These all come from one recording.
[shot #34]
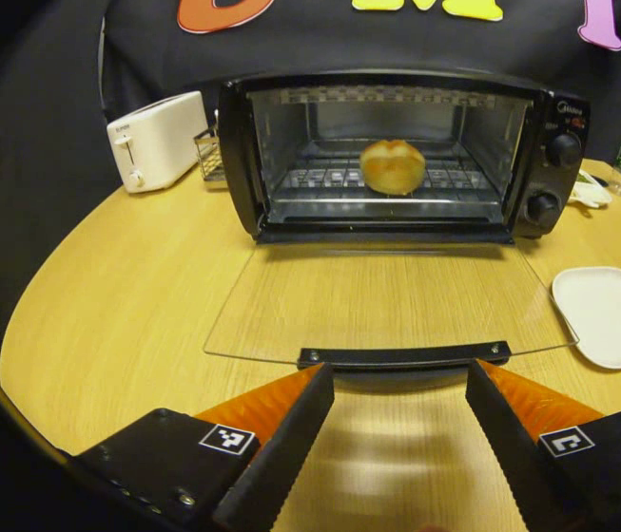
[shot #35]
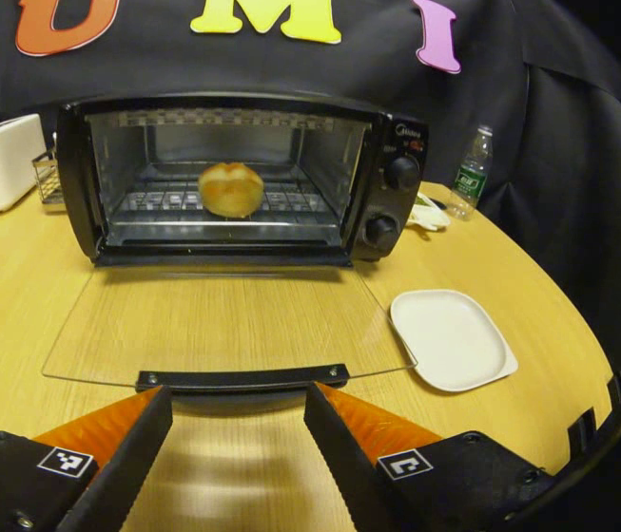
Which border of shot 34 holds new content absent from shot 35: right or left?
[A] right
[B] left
[B] left
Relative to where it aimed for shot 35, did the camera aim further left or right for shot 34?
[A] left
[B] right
[A] left
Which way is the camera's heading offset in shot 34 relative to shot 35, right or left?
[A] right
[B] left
[B] left
